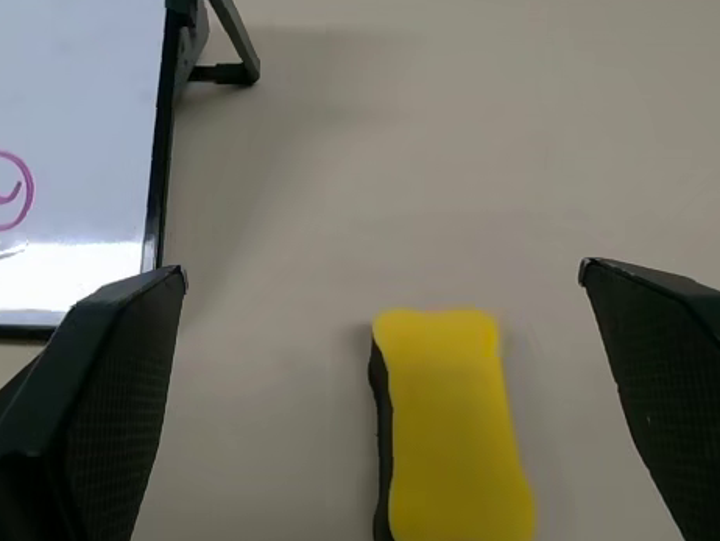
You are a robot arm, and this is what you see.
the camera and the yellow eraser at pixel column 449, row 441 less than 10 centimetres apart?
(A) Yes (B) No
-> (B) No
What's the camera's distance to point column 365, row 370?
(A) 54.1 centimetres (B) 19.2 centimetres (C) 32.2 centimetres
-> (B) 19.2 centimetres
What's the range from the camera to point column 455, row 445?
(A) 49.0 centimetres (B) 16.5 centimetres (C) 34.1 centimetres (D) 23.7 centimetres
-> (B) 16.5 centimetres
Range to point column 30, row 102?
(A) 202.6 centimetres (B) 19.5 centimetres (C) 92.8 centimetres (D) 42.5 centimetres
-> (B) 19.5 centimetres
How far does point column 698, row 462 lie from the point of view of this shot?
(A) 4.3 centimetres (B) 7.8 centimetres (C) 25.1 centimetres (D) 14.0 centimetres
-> (B) 7.8 centimetres
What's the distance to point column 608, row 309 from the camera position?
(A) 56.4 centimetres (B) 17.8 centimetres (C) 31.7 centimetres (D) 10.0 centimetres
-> (D) 10.0 centimetres
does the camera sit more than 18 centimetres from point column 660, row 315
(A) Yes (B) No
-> (B) No
